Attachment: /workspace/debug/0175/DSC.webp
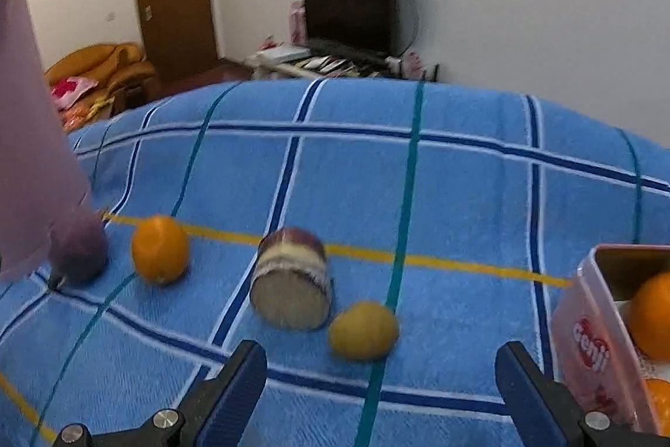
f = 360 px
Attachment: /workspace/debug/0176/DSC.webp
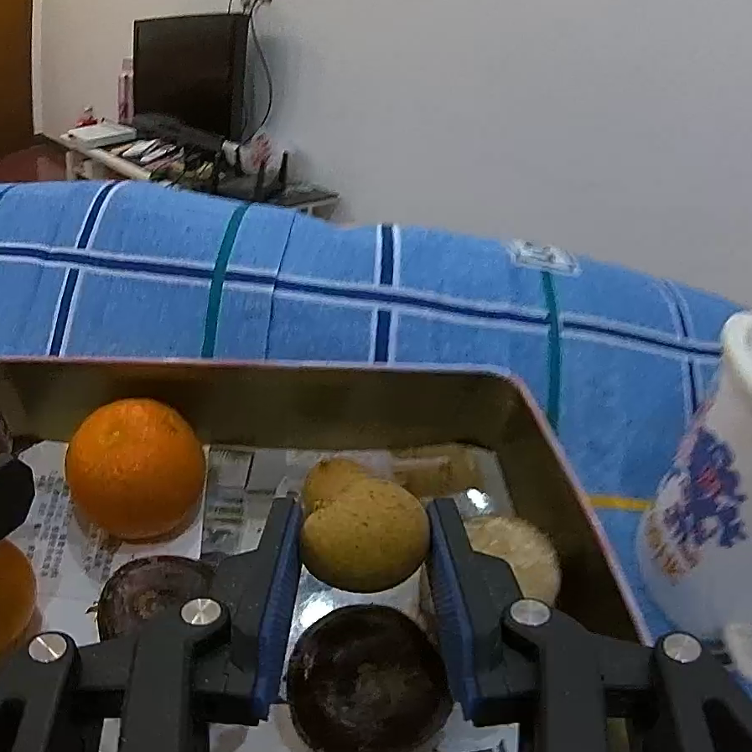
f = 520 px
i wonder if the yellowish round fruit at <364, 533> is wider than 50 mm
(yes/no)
No.

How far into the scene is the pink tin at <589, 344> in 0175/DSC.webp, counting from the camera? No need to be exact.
The camera is 127 mm from the pink tin at <589, 344> in 0175/DSC.webp.

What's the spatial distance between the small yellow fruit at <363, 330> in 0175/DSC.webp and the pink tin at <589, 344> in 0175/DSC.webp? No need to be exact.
It's about 94 mm.

